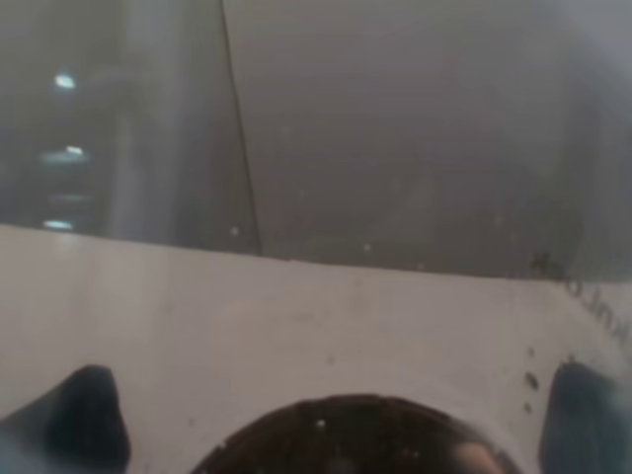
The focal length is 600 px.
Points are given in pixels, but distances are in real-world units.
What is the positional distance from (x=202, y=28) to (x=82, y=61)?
0.09m

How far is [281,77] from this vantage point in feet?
1.32

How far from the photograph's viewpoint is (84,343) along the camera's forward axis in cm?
27.5

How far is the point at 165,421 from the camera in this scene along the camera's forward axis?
0.778ft

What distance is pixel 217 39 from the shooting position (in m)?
0.40

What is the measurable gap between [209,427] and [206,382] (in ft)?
0.07

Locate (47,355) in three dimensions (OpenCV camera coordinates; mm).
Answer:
(-120, 52, 270)

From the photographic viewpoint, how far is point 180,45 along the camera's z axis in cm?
40.6

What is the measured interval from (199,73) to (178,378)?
0.767ft

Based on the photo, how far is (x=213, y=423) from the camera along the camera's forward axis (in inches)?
9.23

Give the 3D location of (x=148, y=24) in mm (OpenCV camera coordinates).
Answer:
(-113, -143, 403)

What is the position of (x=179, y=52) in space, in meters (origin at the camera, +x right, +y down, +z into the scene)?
(-0.094, -0.125, 0.408)

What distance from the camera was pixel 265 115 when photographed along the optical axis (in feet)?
1.36

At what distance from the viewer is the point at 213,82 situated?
0.41 m

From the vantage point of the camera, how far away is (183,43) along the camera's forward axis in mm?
405
